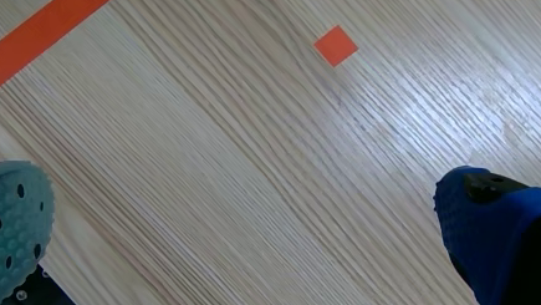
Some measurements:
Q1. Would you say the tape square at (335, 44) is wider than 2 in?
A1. Nope.

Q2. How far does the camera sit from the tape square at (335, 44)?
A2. ~29.6 cm.

